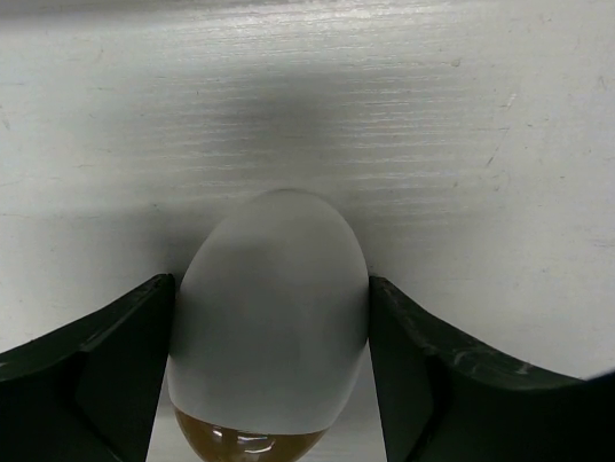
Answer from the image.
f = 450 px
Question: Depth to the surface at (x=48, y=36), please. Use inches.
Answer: The surface at (x=48, y=36) is at a depth of 4.6 inches.

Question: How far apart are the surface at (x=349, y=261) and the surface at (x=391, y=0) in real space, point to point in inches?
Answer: The surface at (x=391, y=0) lies at a distance from the surface at (x=349, y=261) of about 2.9 inches.

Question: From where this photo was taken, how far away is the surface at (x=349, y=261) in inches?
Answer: Looking through the camera, the surface at (x=349, y=261) is about 5.4 inches away.

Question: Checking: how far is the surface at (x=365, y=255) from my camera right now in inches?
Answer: The image puts the surface at (x=365, y=255) at a depth of 5.8 inches.

